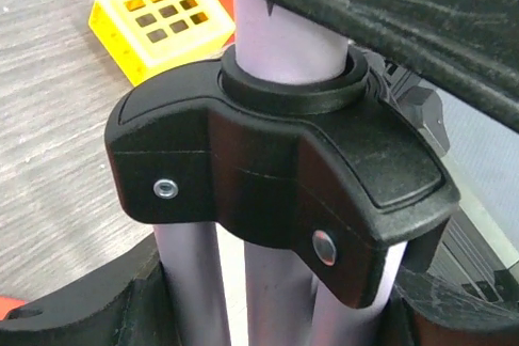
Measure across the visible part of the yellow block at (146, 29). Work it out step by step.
True size ≈ 10.1 cm
Opposite edges: (104, 46), (217, 1)
Size in pixels = √((217 − 104)² + (46 − 1)²) = 122 px
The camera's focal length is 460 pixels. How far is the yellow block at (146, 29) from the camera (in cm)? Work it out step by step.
Depth = focal length × true size / size in pixels = 460 × 10.1 / 122 = 38.1 cm
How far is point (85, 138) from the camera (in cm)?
32.7
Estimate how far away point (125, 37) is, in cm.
33.4
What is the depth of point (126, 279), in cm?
9.1
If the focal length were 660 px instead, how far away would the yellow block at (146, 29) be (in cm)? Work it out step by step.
Depth = focal length × true size / size in pixels = 660 × 10.1 / 122 = 54.6 cm
